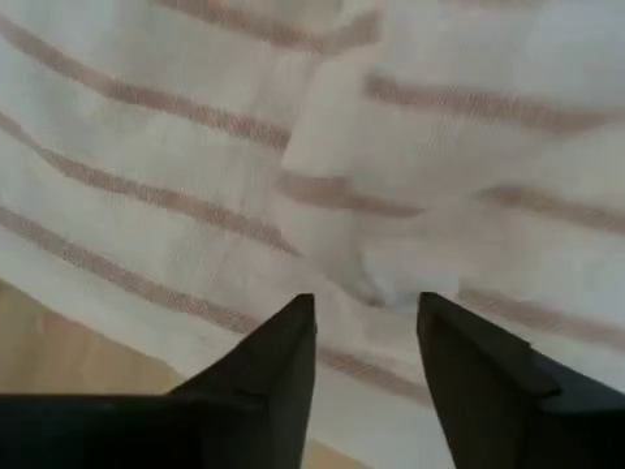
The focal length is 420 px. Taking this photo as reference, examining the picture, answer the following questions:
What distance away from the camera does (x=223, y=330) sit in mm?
153

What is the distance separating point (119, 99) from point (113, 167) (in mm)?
24

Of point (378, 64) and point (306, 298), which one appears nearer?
point (306, 298)

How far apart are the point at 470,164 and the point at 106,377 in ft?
0.504

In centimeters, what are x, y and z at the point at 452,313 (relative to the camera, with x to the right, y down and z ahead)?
(2.9, 1.6, 8.7)

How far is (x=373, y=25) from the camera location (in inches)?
5.31

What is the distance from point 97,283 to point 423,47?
5.60 inches

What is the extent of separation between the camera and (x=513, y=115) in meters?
0.132

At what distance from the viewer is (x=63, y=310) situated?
0.530ft

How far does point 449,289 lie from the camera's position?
140 mm

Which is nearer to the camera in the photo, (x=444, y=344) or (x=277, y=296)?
(x=444, y=344)

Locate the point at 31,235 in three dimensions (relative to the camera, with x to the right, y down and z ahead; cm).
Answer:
(-10.7, 0.0, 16.1)

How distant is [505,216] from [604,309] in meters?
0.043

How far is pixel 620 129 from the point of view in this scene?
12.8cm

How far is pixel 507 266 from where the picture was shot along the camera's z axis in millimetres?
136

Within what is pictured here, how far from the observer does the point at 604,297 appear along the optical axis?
0.435 ft

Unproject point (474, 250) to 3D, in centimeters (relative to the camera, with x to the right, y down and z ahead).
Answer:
(5.3, 0.5, 13.8)

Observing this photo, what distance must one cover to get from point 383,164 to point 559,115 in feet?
0.184

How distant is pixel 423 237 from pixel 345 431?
0.244 feet

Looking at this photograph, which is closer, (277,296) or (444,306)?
(444,306)

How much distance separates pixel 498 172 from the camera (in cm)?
13.4
